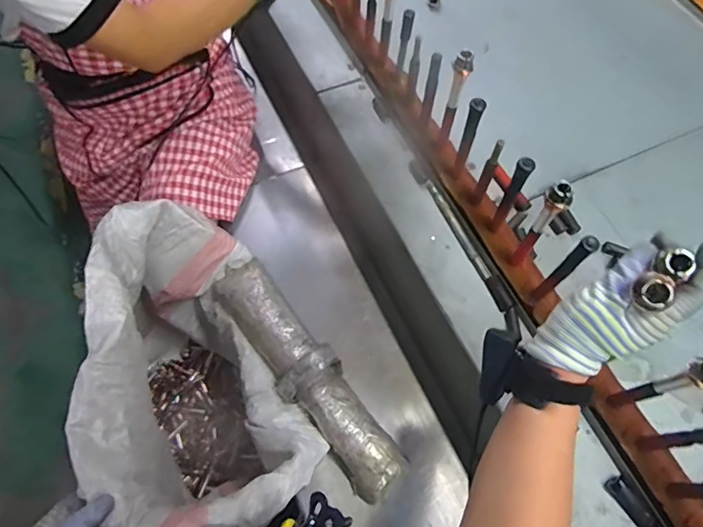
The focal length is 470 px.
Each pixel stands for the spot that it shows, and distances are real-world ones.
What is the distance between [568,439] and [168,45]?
0.658m

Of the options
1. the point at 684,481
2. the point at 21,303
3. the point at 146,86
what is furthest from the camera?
the point at 21,303

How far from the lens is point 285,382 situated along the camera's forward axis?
71.8 cm

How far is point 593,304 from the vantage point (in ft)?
1.233

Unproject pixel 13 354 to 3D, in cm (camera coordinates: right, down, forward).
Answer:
(-114.0, 30.7, 158.8)

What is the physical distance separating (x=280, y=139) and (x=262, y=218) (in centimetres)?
21.6

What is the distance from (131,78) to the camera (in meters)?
0.794

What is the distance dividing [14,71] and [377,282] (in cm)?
173.2

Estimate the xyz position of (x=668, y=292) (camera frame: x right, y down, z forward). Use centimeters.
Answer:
(22.6, 2.1, 33.6)

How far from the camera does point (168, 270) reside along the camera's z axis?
2.679ft

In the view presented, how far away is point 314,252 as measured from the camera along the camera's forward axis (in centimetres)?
90.4

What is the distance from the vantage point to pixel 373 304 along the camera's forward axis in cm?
84.7

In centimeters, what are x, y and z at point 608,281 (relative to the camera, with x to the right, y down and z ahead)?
(20.8, 1.5, 38.2)

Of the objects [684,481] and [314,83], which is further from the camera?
[314,83]

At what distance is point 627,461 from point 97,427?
2.025 ft

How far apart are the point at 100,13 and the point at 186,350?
882 millimetres

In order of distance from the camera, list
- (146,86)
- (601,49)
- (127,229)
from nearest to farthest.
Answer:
(127,229)
(146,86)
(601,49)

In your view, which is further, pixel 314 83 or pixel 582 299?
pixel 314 83

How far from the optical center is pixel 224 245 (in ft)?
2.640

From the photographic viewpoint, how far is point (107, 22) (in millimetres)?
566

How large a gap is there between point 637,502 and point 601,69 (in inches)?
35.74

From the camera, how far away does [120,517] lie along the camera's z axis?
0.488 m

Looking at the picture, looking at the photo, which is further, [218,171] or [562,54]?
[562,54]
